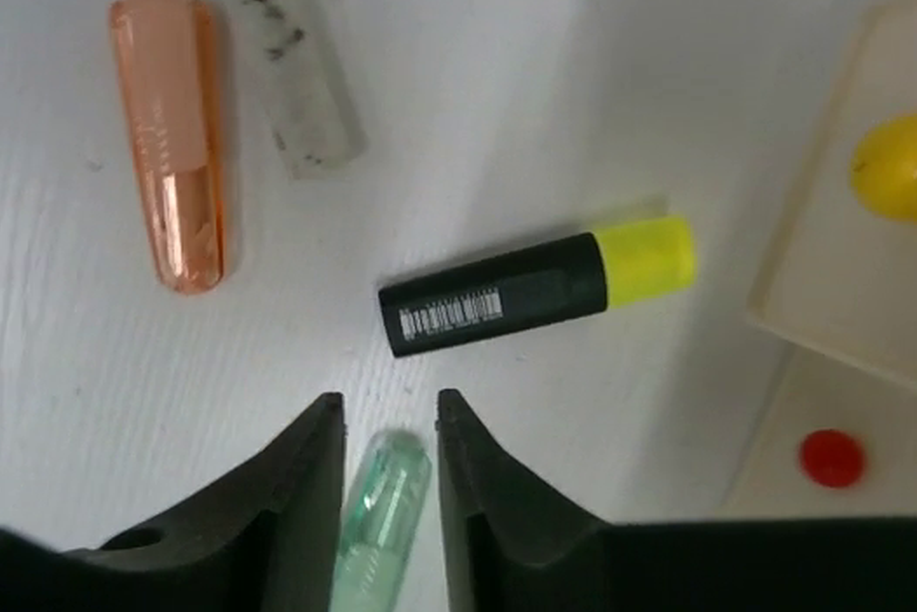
**Question:** To place a caption next to the yellow knob inside the gap between the yellow knob and the gripper, should it sit to the right or left of the yellow knob?
**Answer:** left

**Question:** Counting pixel columns from the left edge, does the yellow knob come after the middle column?
**Answer:** yes

